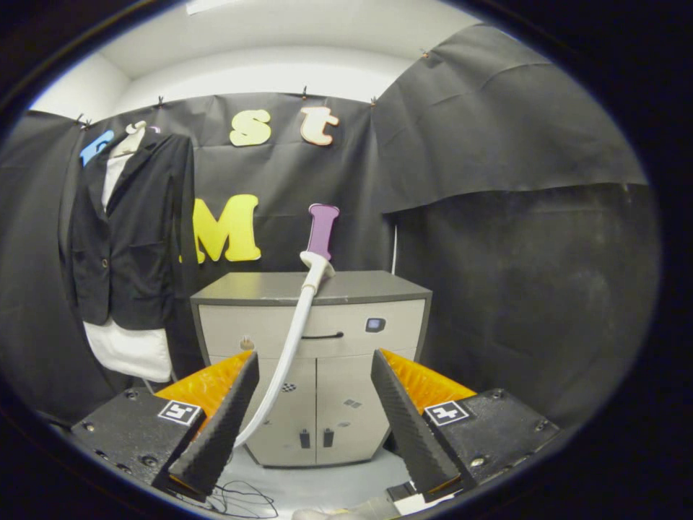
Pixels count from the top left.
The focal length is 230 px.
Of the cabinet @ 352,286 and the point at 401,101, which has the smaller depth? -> The cabinet @ 352,286
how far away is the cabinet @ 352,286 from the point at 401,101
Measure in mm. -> 878 mm
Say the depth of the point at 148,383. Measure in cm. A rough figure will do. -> 42 cm
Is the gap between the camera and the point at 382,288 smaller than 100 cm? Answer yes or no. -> Yes
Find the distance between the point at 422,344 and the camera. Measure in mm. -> 524 mm
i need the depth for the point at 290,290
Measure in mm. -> 495 mm
